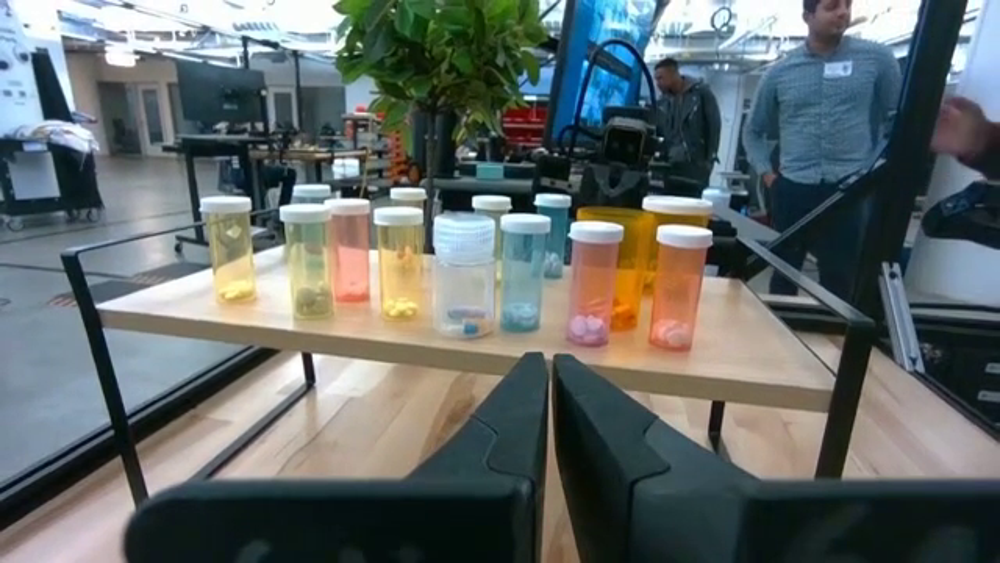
width of the pink bottle @ x=596, y=282? Measure in millimetres.
Answer:
23 mm
Give the true size of the pink bottle @ x=596, y=282 along its longest axis.
(A) 15 mm (B) 138 mm (C) 31 mm (D) 66 mm
Answer:
D
Okay, the pink bottle @ x=596, y=282 versus the yellow bottle @ x=227, y=247: which one's closer to the camera?
(A) the pink bottle (B) the yellow bottle
Answer:
A
